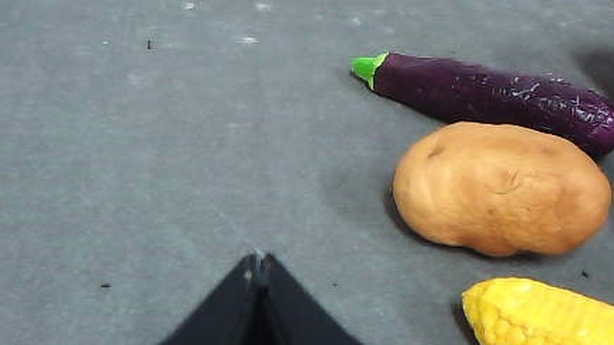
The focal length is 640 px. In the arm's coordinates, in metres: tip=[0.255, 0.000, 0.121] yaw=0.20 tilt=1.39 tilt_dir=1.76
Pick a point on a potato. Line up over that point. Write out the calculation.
Potato: at (499, 190)
Where the gripper would land: below the image
Offset right in the image ≈ 0.108 m
Offset up in the image ≈ 0.128 m
Image right, in the arm's axes = (cos(yaw), sin(yaw)) = (cos(0.20), sin(0.20)) = (0.980, 0.199)
Image up, in the arm's axes = (-sin(yaw), cos(yaw)) = (-0.199, 0.980)
Move = offset right × image right + offset up × image up = 0.108 × (0.980, 0.199) + 0.128 × (-0.199, 0.980) = (0.080, 0.147) m
New position = tip + move = (0.255, 0.000) + (0.080, 0.147) = (0.335, 0.147) m
Distance to move = √(0.080² + 0.147²) = 0.167 m
Already lined up (within 0.02 m)? 0.167 ≥ 0.02, so no
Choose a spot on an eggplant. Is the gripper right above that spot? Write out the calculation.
Eggplant: at (449, 89)
Where the gripper would land: below the image
Offset right in the image ≈ 0.121 m
Offset up in the image ≈ 0.257 m
Image right, in the arm's axes = (cos(yaw), sin(yaw)) = (cos(0.20), sin(0.20)) = (0.980, 0.199)
Image up, in the arm's axes = (-sin(yaw), cos(yaw)) = (-0.199, 0.980)
Move = offset right × image right + offset up × image up = 0.121 × (0.980, 0.199) + 0.257 × (-0.199, 0.980) = (0.067, 0.276) m
New position = tip + move = (0.255, 0.000) + (0.067, 0.276) = (0.322, 0.276) m
Distance to move = √(0.067² + 0.276²) = 0.284 m
Lined up (within 0.02 m)? 0.284 ≥ 0.02, so no
